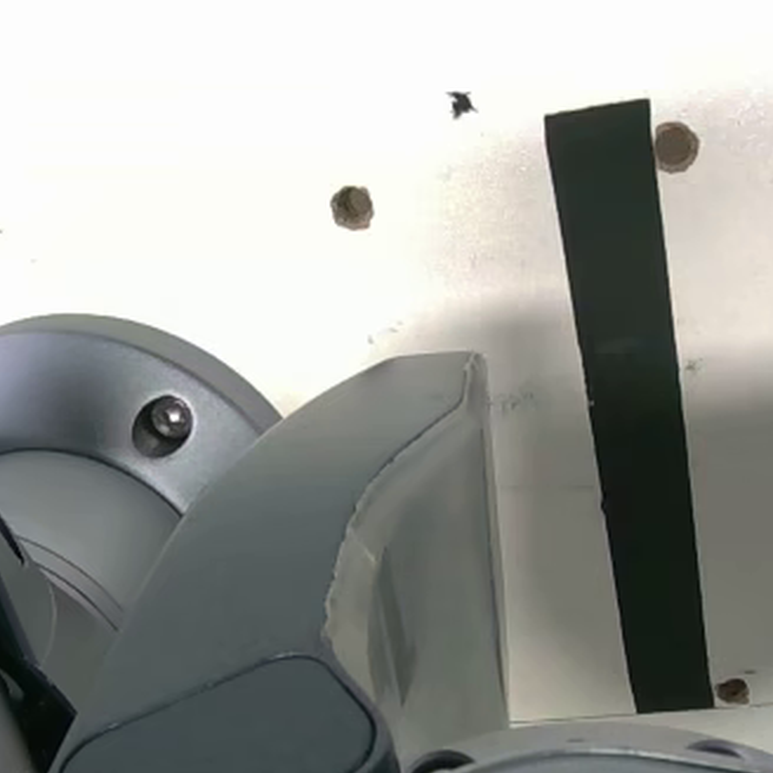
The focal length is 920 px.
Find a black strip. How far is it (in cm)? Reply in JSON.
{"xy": [599, 147], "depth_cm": 17.6}
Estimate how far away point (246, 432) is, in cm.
19.8
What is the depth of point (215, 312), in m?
0.199
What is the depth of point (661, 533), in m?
0.214
